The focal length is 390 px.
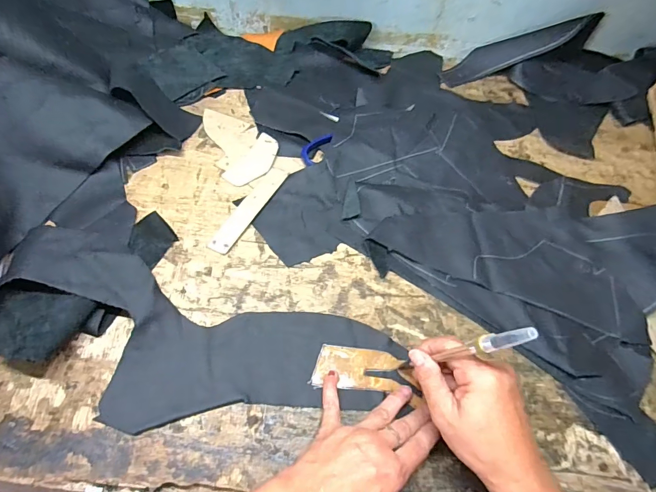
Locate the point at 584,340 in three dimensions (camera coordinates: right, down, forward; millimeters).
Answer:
(254, 94, 428)

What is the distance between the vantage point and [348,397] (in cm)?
37.0

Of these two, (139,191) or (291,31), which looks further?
(291,31)

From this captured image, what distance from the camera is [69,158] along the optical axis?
41.7 centimetres

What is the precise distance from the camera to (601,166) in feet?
1.839

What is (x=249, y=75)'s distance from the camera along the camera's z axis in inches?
22.00

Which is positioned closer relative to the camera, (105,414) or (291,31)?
(105,414)

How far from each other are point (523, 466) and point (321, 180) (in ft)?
1.092

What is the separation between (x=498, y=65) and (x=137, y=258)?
57.2 centimetres

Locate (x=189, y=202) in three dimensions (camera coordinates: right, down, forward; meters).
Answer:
(-0.167, -0.053, 0.448)

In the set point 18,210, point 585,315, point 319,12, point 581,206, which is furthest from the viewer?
point 319,12

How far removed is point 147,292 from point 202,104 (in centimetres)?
28.9

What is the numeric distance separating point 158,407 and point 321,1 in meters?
0.575

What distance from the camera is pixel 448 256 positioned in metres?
0.449

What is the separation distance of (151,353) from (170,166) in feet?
0.776

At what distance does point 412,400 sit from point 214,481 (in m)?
0.189

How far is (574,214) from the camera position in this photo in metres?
0.501

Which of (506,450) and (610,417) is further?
(610,417)

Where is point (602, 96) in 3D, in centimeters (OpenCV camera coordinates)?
(38.5, -21.5, 60.4)

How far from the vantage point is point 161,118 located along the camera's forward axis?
0.466 m

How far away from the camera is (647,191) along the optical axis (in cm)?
54.4

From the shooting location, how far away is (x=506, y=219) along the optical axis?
48.4 cm

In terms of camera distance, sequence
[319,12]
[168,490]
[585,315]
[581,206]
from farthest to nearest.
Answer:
[319,12], [581,206], [585,315], [168,490]
